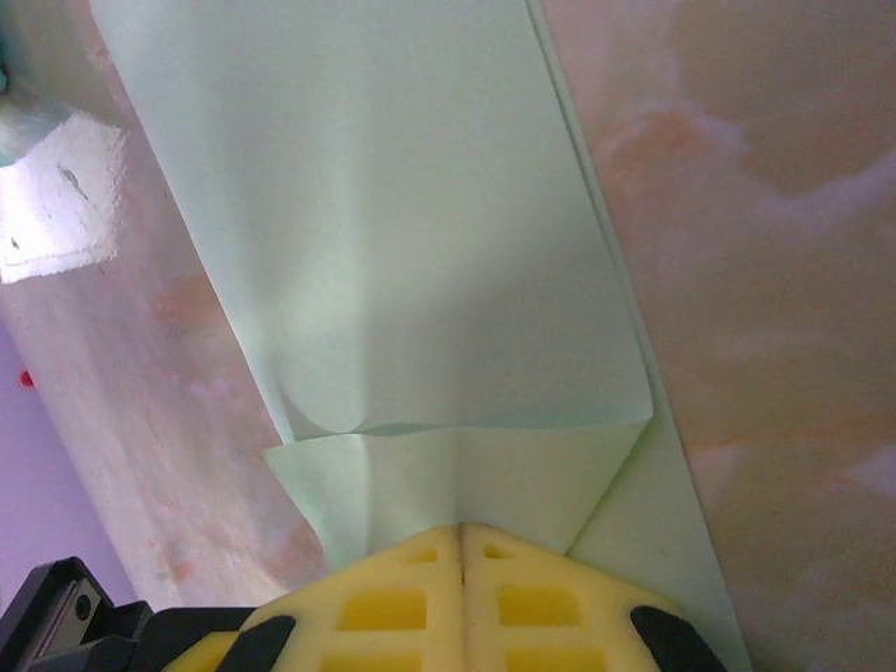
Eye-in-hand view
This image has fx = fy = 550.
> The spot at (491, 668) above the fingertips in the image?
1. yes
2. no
2
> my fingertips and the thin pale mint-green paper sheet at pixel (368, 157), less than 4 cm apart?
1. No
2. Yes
1
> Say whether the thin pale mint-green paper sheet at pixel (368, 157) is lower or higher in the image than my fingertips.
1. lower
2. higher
2
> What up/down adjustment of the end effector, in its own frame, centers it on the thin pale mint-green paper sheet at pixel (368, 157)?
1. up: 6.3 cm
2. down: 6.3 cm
1
